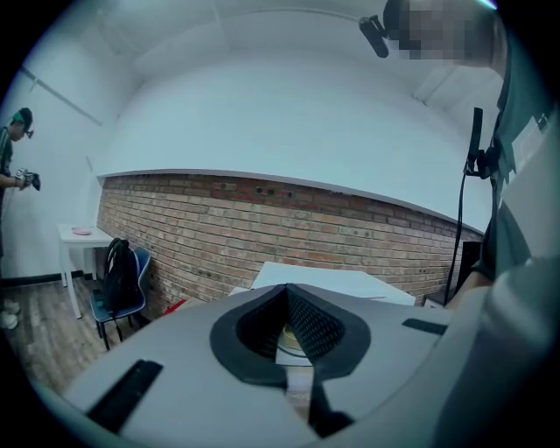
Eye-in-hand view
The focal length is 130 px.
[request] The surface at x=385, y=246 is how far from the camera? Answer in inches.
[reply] 30.3
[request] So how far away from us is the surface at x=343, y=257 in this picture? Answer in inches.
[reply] 30.3
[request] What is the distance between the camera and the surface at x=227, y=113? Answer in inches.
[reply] 28.5
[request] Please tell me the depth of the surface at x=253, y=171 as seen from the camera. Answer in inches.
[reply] 27.0
